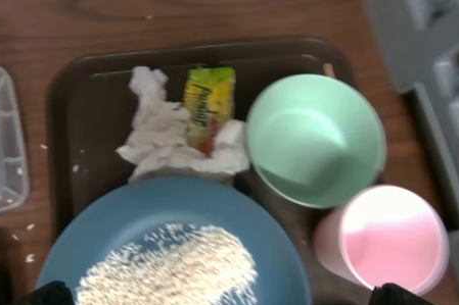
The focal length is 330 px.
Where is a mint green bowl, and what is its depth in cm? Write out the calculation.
Pixel: (316, 136)
Edge pixels: (269, 185), (360, 95)
Span in the image = √((360 − 269)² + (185 − 95)²) = 128 px
Real span ≈ 11.3 cm
Distance from the camera = focal length × real span / span in the image = 330 × 11.3 / 128 = 29.1 cm
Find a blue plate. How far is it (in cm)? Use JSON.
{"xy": [156, 202], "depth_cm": 28.0}
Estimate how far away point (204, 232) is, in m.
0.299
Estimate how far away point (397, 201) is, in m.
0.247
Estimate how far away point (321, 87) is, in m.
0.294
